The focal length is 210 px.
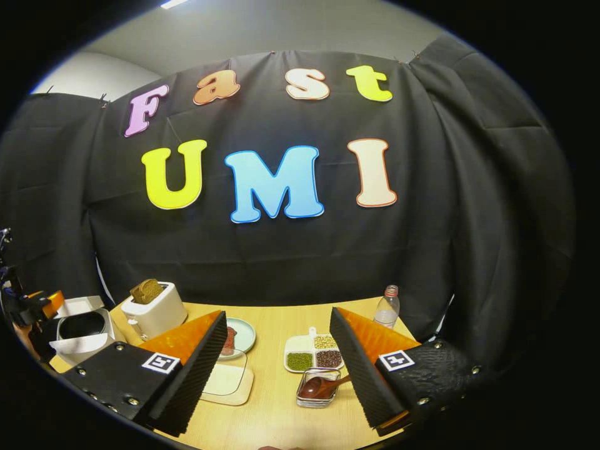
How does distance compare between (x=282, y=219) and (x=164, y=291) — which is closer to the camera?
(x=164, y=291)

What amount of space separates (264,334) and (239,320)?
0.321 ft

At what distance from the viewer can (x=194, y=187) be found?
674mm

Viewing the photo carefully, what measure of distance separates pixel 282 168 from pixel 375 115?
1.613 ft

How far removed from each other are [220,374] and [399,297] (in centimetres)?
71.5

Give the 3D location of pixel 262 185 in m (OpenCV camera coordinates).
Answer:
(-0.132, -0.161, 0.696)

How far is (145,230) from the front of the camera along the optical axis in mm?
674

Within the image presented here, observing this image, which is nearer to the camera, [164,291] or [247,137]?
[164,291]

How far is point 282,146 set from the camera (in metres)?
0.689

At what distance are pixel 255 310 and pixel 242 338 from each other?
0.542ft

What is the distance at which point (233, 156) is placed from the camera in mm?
678

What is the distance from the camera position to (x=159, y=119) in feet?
2.045

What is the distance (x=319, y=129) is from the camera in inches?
27.26

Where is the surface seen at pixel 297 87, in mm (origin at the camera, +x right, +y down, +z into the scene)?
(10, -665, 675)

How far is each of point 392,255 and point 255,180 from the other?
614mm

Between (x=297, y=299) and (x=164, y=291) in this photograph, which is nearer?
(x=164, y=291)

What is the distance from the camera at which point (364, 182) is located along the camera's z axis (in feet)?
2.343

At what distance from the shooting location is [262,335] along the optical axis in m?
0.495

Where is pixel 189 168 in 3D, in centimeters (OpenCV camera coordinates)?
(-41.7, -25.1, 66.4)

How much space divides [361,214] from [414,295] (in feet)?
1.483

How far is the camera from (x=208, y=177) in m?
0.679
